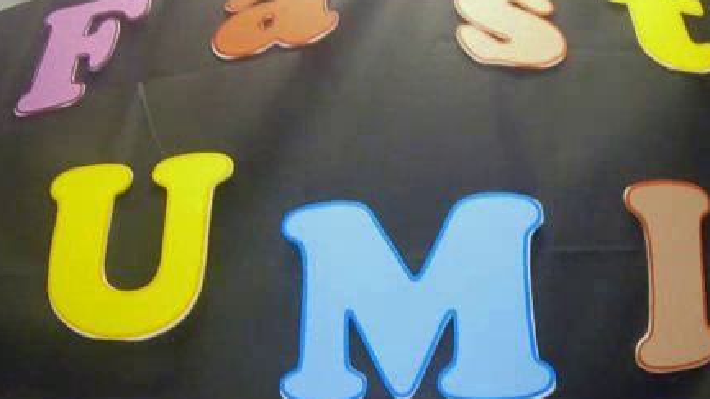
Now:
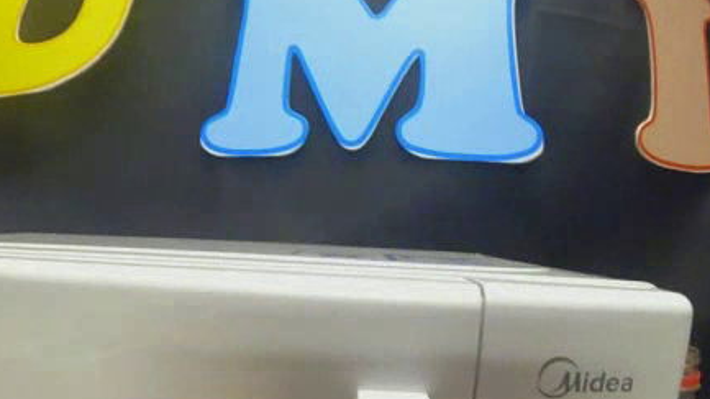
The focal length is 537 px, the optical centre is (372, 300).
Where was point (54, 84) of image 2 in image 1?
[148, 335]
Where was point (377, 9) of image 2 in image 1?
[415, 270]
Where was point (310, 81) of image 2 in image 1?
[365, 342]
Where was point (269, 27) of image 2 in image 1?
[327, 291]
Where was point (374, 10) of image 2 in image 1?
[412, 271]
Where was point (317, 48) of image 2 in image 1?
[368, 311]
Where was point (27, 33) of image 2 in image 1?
[113, 277]
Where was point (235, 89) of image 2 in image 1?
[304, 349]
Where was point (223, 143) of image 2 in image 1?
[299, 396]
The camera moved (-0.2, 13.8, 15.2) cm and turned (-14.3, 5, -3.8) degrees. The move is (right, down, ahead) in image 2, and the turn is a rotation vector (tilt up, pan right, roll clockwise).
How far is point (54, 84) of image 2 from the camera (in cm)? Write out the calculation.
In image 1: (148, 335)
Lens distortion: too large to triangulate
Depth by eye ≈ 48.0 cm
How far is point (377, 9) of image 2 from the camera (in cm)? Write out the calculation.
In image 1: (415, 270)
Lens distortion: too large to triangulate
Depth by eye ≈ 48.4 cm
